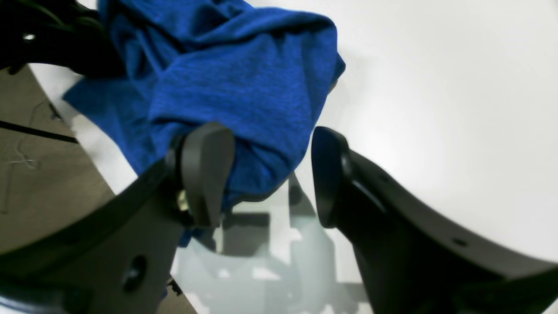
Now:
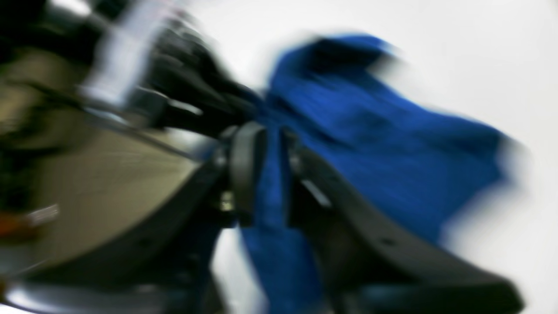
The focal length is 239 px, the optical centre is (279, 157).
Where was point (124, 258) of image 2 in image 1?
on the gripper
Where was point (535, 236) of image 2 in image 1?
[377, 109]
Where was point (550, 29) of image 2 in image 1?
out of view
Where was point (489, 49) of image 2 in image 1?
out of view
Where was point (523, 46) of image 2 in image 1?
out of view
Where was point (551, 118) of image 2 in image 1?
[379, 12]
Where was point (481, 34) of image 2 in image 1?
out of view
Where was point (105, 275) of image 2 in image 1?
on the gripper
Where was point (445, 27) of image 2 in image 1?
out of view
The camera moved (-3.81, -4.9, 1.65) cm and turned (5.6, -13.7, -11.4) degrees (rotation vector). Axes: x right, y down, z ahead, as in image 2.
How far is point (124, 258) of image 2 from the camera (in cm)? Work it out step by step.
In image 1: it moves with the camera, so can't triangulate
Estimated depth ≈ 4.9 cm
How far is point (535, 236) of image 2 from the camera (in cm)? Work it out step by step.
In image 1: (377, 109)
Lens distortion: too large to triangulate
Estimated depth ≈ 14.3 cm
